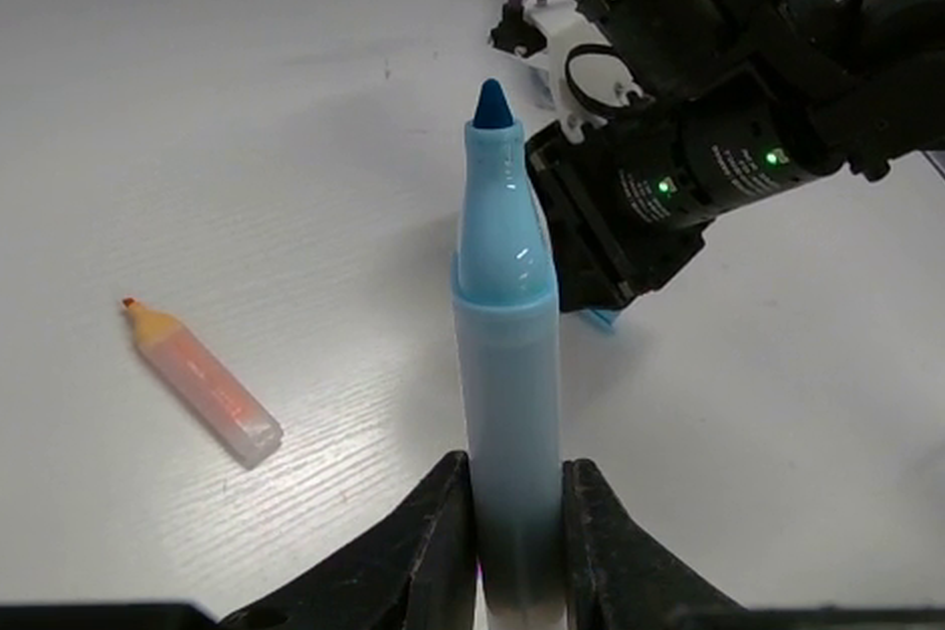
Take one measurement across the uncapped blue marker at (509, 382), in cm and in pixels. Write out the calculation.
Actual span ≈ 1.3 cm
Edges: (464, 385), (558, 379)
Span in pixels = √((558 − 464)² + (385 − 379)²) = 94 px
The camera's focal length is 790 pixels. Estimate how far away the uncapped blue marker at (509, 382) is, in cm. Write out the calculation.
Distance from the camera = focal length × actual span / span in pixels = 790 × 1.3 / 94 = 10.9 cm
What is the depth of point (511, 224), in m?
0.100
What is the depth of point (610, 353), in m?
0.486
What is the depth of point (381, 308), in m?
0.441
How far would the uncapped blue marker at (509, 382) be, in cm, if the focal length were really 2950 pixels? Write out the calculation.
Distance from the camera = focal length × actual span / span in pixels = 2950 × 1.3 / 94 = 40.8 cm
